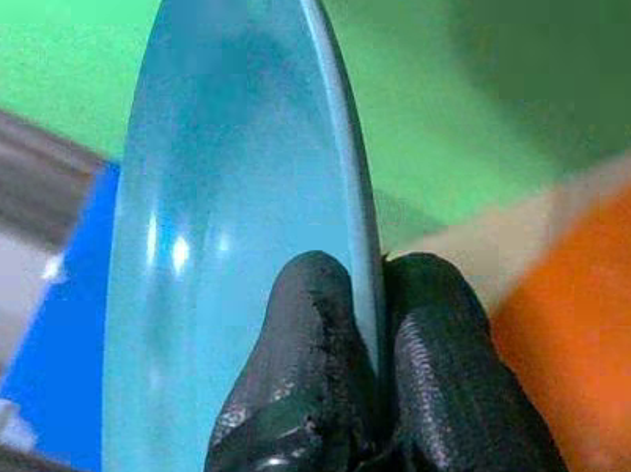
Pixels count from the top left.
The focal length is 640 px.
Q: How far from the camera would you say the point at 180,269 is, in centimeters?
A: 23.0 cm
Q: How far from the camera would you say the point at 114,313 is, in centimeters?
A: 24.7 cm
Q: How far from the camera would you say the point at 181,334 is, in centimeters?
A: 22.3 cm
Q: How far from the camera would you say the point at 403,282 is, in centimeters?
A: 8.1 cm
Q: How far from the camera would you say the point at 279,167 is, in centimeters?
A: 15.9 cm
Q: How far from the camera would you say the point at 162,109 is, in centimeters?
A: 21.3 cm
